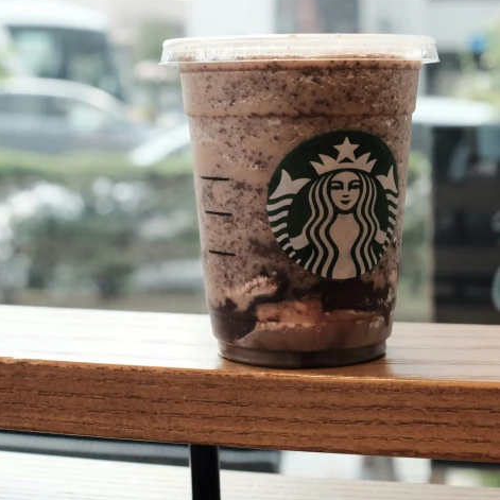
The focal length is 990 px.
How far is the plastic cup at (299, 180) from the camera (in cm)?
67.3
